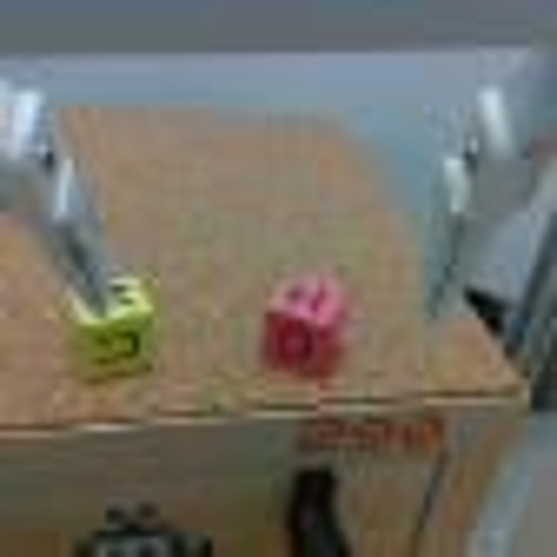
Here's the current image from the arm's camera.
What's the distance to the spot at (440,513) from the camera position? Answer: Looks like 41.7 centimeters.
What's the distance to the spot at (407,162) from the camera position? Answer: Looks like 95.6 centimeters.
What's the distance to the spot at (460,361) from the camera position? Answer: Looks like 38.3 centimeters.
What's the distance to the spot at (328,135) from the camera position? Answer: Looks like 63.7 centimeters.
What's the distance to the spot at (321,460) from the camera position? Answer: Looks like 36.7 centimeters.
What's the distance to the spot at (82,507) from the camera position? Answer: Looks like 35.0 centimeters.
